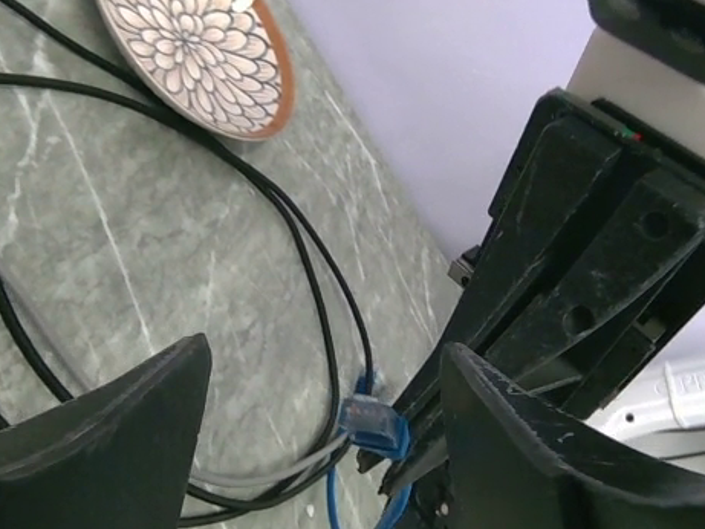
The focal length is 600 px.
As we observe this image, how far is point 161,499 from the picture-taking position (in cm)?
11.4

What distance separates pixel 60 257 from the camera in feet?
1.162

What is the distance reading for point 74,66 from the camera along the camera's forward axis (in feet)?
1.352

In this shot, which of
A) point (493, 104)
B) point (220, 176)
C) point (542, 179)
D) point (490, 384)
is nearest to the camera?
point (490, 384)

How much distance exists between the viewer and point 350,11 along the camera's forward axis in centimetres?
71.9

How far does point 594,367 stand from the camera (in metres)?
0.199

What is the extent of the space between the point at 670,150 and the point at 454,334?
80 mm

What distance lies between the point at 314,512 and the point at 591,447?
405mm

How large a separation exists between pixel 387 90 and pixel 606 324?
61.7cm

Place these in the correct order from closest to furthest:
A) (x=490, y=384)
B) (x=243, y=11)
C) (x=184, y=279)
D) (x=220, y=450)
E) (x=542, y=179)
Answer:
(x=490, y=384), (x=542, y=179), (x=220, y=450), (x=184, y=279), (x=243, y=11)

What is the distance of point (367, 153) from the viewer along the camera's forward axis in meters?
0.718

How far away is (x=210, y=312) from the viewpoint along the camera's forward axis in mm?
435

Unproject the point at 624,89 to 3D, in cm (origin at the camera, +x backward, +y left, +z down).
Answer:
(-17.4, -7.8, -5.0)

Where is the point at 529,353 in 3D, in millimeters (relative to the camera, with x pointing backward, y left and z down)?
(-175, -52, 26)

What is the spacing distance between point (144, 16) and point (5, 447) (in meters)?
0.469

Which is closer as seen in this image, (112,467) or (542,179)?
(112,467)

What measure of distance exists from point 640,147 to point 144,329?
0.315m

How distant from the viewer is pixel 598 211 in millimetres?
172

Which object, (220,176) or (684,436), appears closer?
(220,176)

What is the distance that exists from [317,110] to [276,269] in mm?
229

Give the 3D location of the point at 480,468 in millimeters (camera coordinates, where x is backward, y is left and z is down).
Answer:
(-105, -23, 36)

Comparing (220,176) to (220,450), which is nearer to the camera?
(220,450)

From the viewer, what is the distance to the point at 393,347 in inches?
24.36
